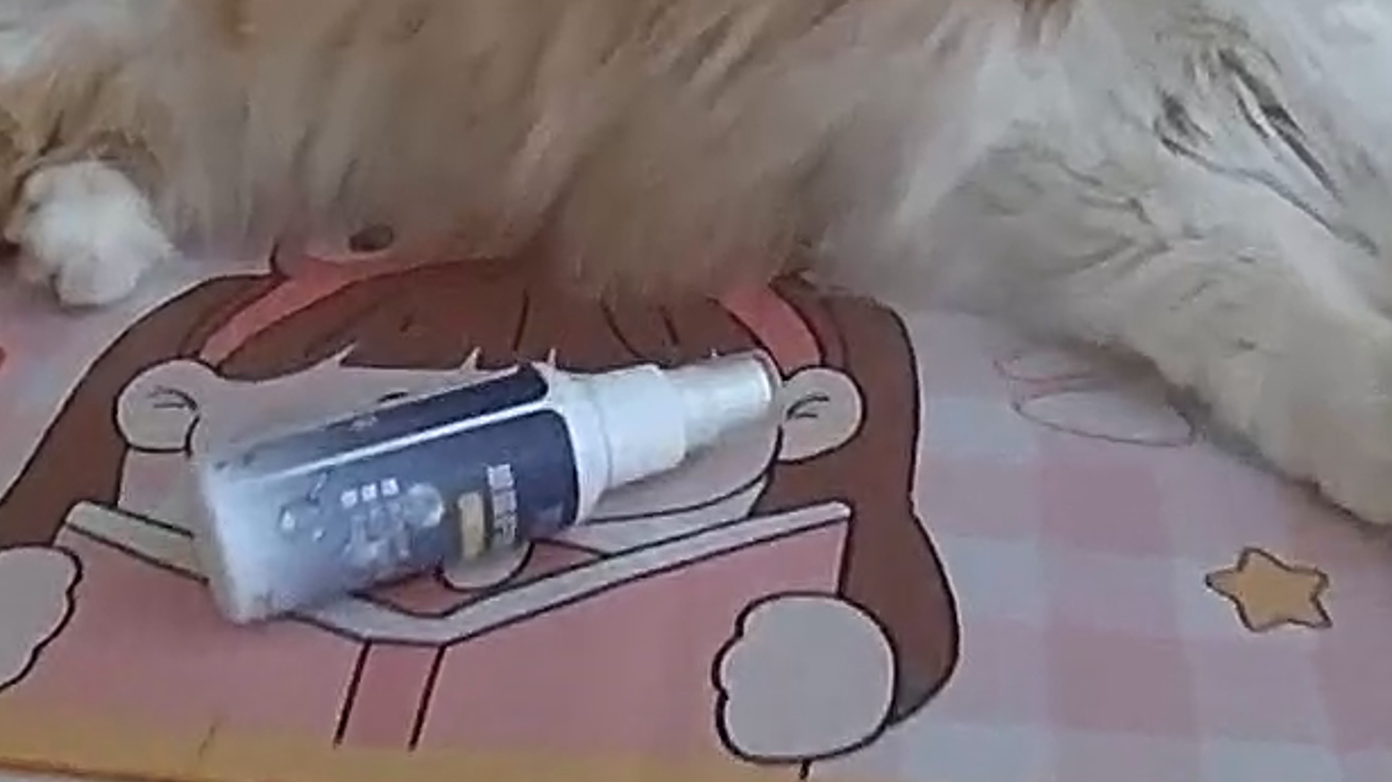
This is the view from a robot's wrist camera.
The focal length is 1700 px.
<question>If a person described the cat as being to the left of the spray bottle located at column 468, row 486 here, did they get it right?</question>
<answer>no</answer>
<question>Would sliding the cat a little rightward in the image bring it nearer to the spray bottle located at column 468, row 486?</question>
<answer>no</answer>
